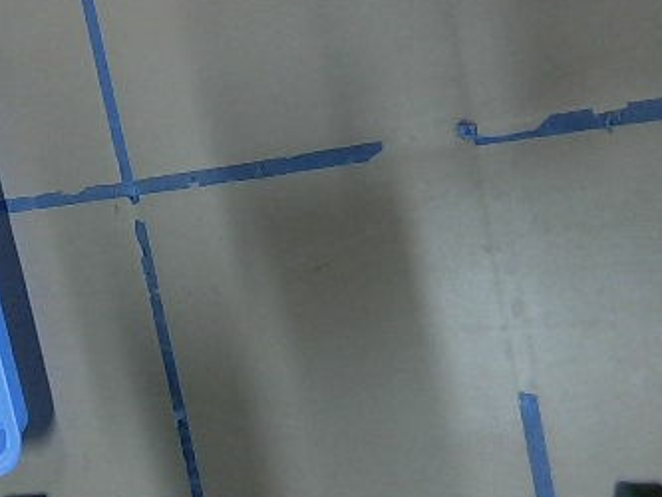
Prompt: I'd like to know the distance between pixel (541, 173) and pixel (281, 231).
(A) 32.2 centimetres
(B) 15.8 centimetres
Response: (B)

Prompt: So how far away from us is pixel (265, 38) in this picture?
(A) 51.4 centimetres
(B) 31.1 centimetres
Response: (A)

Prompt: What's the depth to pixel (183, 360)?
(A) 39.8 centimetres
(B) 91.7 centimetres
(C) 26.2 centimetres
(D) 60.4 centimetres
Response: (D)

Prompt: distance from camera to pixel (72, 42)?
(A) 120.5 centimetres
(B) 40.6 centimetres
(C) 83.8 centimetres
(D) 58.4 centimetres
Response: (D)

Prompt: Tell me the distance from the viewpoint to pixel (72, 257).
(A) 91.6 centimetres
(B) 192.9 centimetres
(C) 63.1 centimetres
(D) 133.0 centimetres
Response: (C)

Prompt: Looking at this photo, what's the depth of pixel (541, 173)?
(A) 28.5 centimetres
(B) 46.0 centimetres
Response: (B)

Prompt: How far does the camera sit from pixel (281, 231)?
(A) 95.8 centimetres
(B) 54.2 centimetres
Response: (B)

